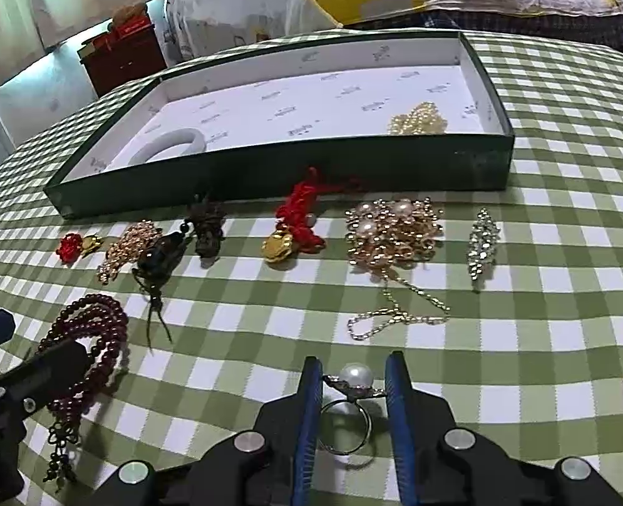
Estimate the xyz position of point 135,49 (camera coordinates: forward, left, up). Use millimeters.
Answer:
(1804, 1027, 1159)

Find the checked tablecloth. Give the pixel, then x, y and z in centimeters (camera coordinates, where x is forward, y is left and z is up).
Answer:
[615, 344], at (11.3, -11.9, -3.5)

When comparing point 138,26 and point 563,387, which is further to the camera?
point 138,26

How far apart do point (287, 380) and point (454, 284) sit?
0.079m

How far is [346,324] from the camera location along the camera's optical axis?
0.152 m

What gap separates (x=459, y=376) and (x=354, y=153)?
117 mm

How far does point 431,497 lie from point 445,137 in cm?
15.5

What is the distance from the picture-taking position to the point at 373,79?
1.051ft

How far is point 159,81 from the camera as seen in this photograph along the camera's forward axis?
1.283ft

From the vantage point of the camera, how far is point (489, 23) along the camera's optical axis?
2.106 feet

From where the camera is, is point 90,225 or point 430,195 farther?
point 90,225

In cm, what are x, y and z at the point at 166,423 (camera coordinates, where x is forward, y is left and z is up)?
(13.6, 6.0, -6.7)

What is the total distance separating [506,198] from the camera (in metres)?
0.183

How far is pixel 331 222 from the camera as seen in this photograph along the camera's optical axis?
19.8 cm

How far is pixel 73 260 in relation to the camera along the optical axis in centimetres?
23.2

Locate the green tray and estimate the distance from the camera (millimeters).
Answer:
(264, 170), 206 millimeters

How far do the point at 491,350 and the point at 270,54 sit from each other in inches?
13.71

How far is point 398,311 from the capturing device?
0.150 m

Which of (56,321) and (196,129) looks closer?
(56,321)
